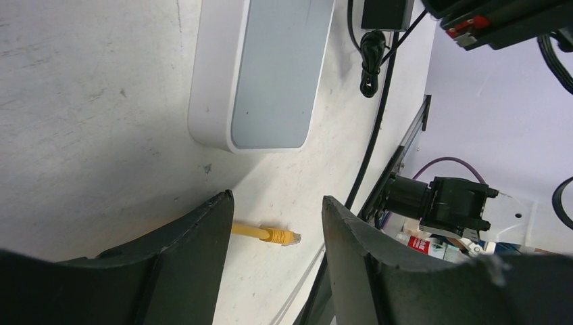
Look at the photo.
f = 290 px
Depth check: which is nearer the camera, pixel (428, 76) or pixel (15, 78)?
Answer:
pixel (15, 78)
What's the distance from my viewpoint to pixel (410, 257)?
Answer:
It's 70 mm away.
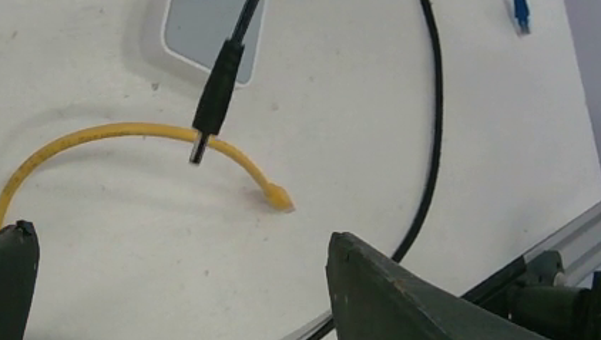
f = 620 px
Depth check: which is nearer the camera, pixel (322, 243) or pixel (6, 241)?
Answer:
pixel (6, 241)
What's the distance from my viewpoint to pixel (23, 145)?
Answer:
It's 294 mm away.
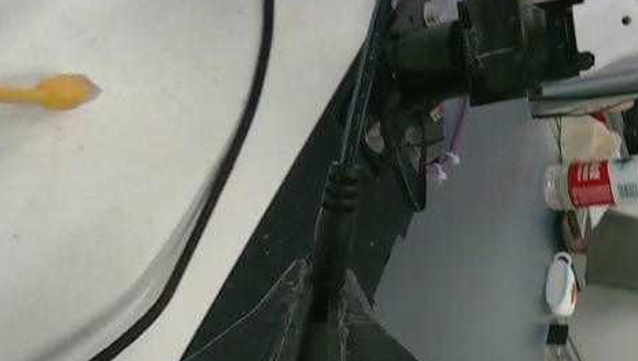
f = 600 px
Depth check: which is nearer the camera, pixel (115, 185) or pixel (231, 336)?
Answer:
pixel (231, 336)
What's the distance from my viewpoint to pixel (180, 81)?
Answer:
It's 335 mm away.
